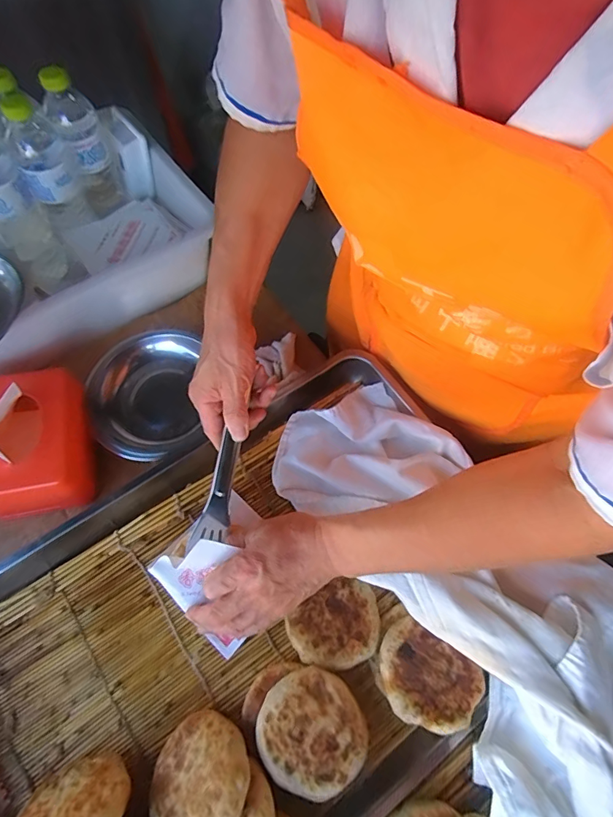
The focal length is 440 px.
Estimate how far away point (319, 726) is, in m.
0.390
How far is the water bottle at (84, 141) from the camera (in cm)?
56.6
